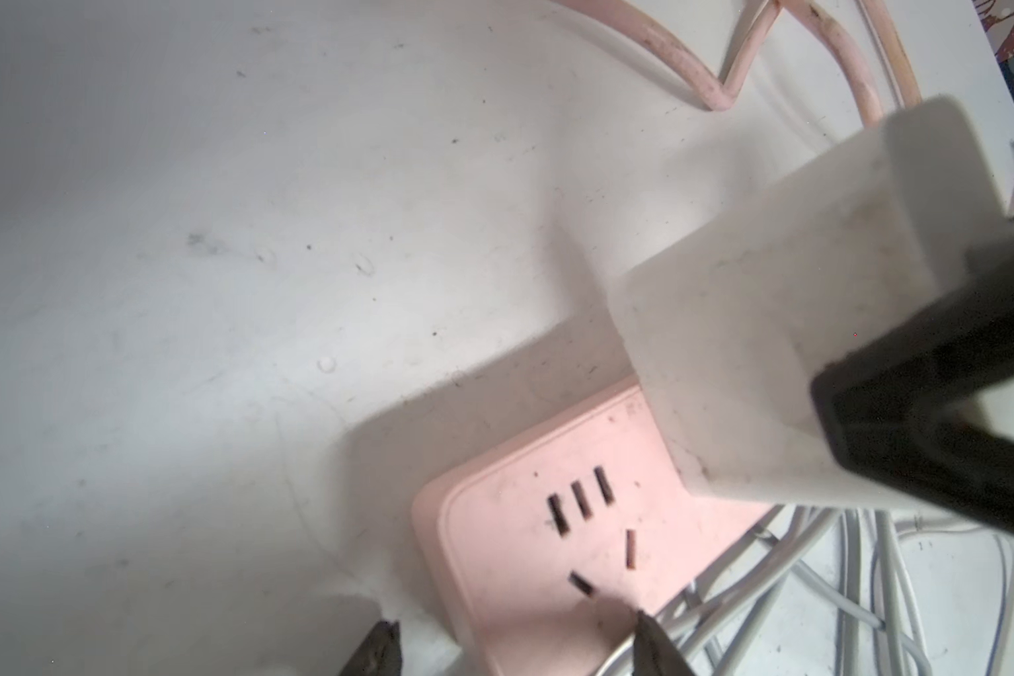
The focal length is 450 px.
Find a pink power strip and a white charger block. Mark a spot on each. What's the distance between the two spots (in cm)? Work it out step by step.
Pink power strip: pixel (562, 530), depth: about 8.8 cm
White charger block: pixel (822, 262), depth: about 6.8 cm
Gap in the image plane: about 5.8 cm
Depth gap = 8.8 - 6.8 = 2.0 cm
Straight-line distance = sqrt(gap in the image plane^2 + depth gap^2) = sqrt(5.8^2 + 2.0^2) = 6.1 cm
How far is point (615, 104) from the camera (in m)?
0.14
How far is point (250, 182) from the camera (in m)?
0.10
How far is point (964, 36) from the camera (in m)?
0.32
